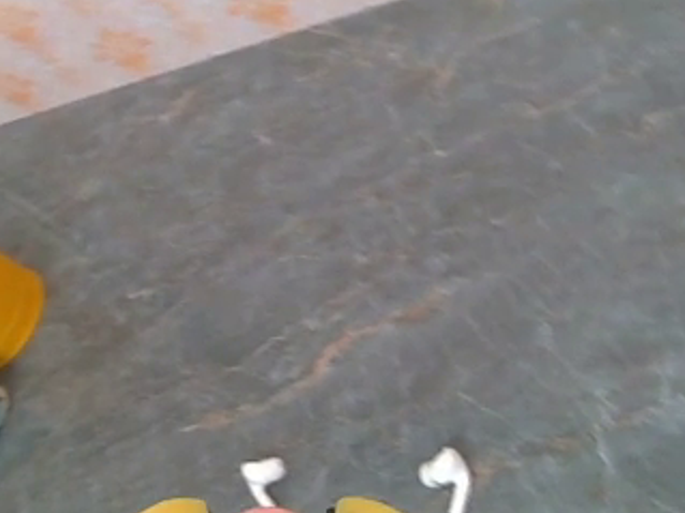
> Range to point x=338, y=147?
55.9cm from the camera.
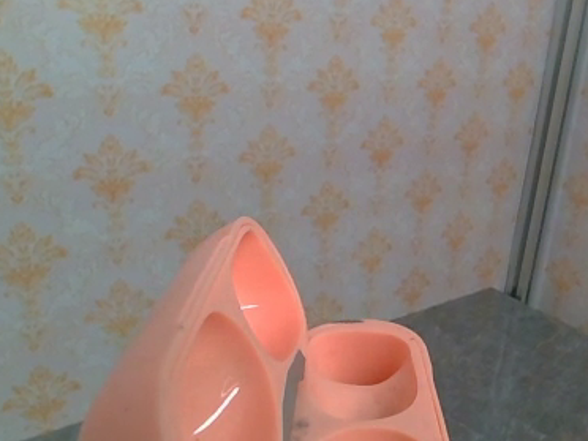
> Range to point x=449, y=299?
81.5cm from the camera.
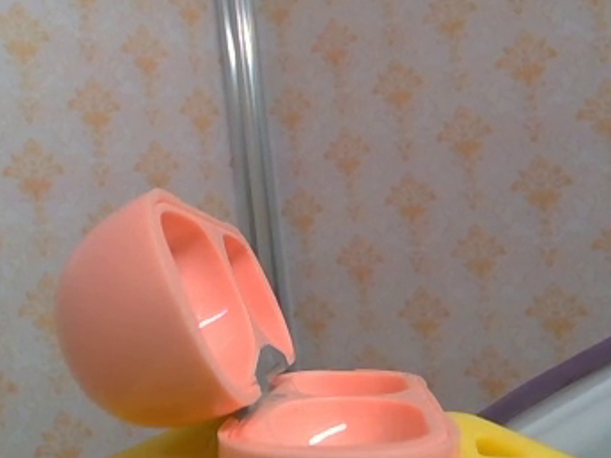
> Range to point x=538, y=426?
21.4cm from the camera.
